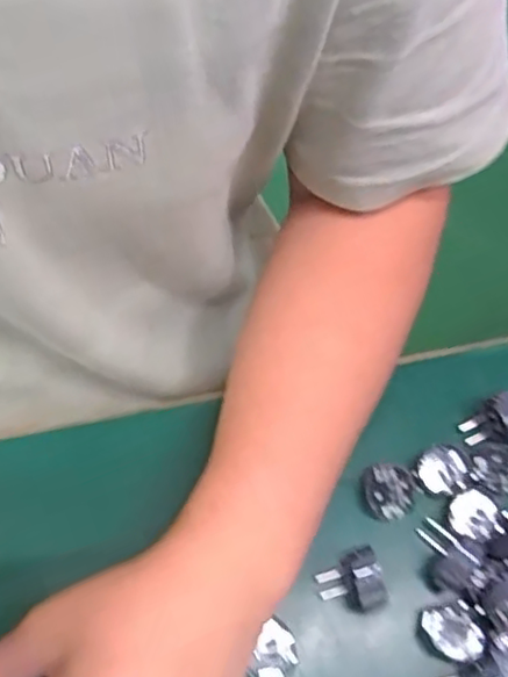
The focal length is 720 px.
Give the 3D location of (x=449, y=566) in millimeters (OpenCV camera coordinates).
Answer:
(97, 113, 367)

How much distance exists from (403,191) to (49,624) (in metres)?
0.249

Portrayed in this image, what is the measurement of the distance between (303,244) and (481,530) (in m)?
0.173

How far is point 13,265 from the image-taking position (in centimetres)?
29.9

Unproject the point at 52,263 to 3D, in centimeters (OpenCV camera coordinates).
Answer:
(-8.6, -3.3, 30.8)

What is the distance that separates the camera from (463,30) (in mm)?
299

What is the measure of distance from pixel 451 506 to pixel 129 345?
18.8cm

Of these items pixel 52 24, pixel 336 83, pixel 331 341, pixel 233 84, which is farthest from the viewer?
pixel 331 341

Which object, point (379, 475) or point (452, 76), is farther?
point (379, 475)

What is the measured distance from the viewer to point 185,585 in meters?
0.301

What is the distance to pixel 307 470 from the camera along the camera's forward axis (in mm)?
332

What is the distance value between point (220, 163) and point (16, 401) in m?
0.171

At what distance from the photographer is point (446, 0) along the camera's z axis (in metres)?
0.278

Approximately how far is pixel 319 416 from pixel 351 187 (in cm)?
11.4

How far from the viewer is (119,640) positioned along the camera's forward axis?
0.290m

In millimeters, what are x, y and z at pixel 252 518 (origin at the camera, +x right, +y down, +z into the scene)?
(0, 77, 316)

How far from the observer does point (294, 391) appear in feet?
1.119

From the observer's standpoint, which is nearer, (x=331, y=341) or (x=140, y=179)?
(x=140, y=179)

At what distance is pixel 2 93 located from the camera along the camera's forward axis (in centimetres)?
22.8

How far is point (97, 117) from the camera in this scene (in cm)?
25.1

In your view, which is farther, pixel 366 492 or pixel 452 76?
pixel 366 492

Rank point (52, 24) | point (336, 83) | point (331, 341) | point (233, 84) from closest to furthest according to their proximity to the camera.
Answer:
1. point (52, 24)
2. point (233, 84)
3. point (336, 83)
4. point (331, 341)

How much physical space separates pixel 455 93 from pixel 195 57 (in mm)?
130
